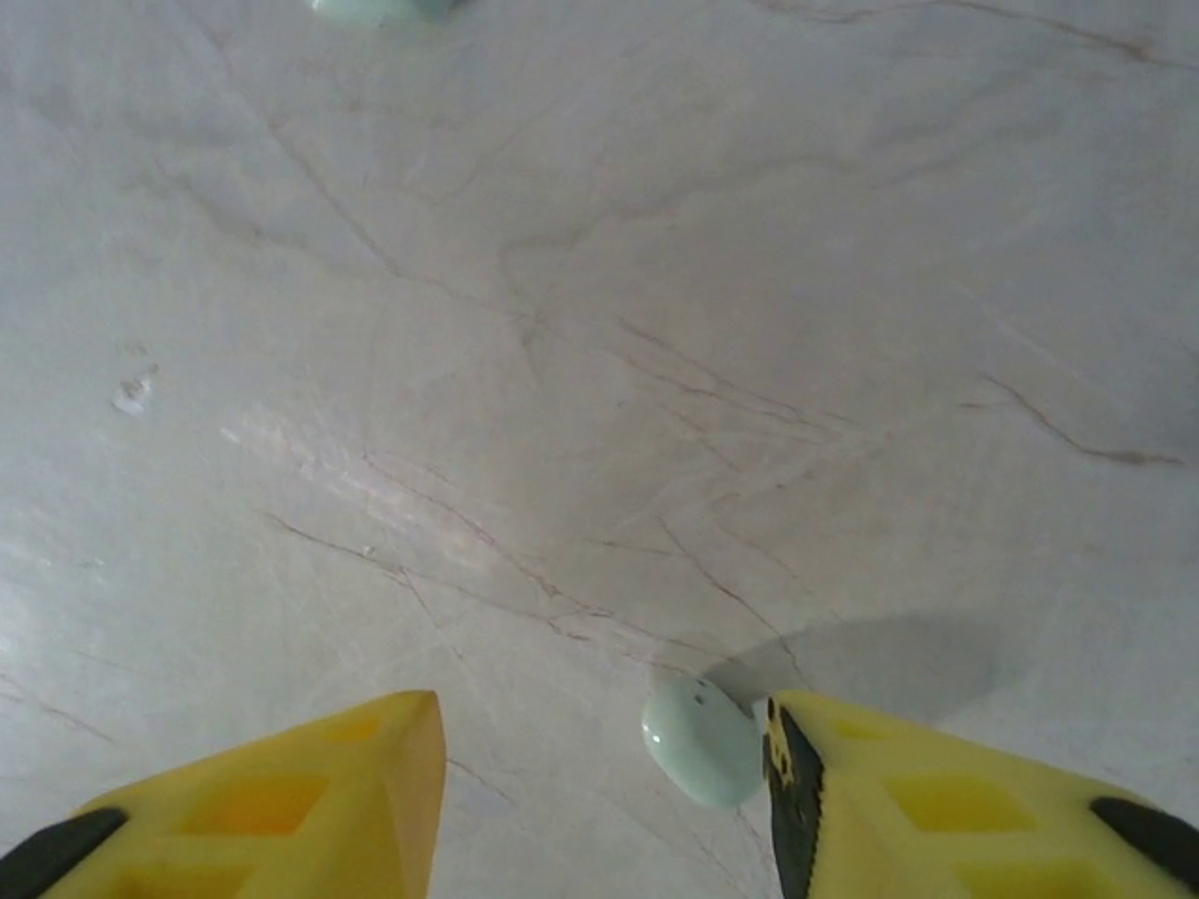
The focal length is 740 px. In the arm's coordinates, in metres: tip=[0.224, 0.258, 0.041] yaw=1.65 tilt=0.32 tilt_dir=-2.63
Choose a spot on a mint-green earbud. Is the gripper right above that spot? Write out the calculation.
Mint-green earbud: pixel (703, 740)
Spot straight below the gripper: (626, 631)
Offset right in the image ≈ 0.013 m
Offset up in the image ≈ -0.016 m
Image right, in the arm's axes = (cos(yaw), sin(yaw)) = (cos(1.65), sin(1.65)) = (-0.079, 0.997)
Image up, in the arm's axes = (-sin(yaw), cos(yaw)) = (-0.997, -0.079)
Move = offset right * image right + offset up * image up = 0.013 * (-0.079, 0.997) + (-0.016) * (-0.997, -0.079) = (0.015, 0.014) m
Target = tip + move = (0.224, 0.258) + (0.015, 0.014) = (0.239, 0.272) m
Length of the move = sqrt(0.015^2 + 0.014^2) = 0.021 m
Lined up (within 0.02 m)? 0.021 >= 0.02, so no
